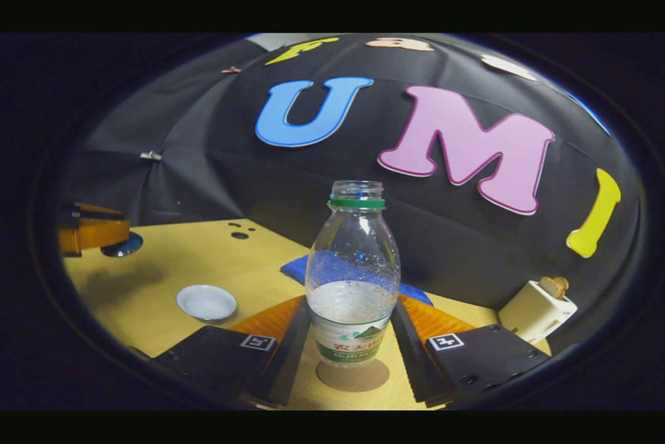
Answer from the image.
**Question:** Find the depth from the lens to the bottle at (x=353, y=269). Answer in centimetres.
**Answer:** 11.0 cm

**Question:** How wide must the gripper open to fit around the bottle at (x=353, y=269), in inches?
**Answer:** 2.3 in

